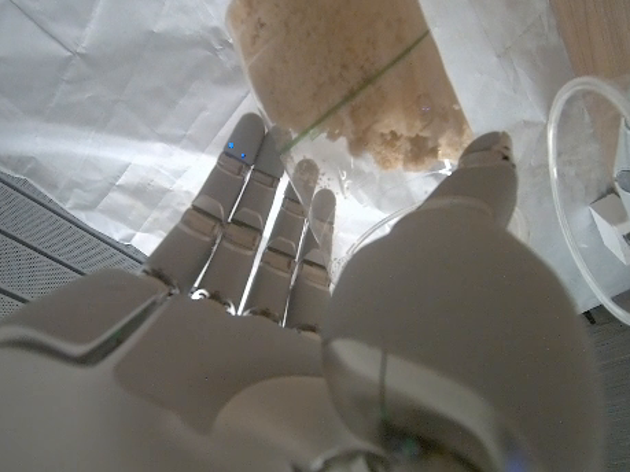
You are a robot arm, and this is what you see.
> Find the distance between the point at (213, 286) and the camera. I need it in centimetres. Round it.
11 cm
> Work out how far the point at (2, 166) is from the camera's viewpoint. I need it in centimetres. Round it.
57 cm
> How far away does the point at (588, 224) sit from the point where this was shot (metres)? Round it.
0.76 m
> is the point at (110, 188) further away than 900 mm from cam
no
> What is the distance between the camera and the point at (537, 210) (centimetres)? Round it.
70 cm
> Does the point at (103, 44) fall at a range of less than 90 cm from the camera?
yes
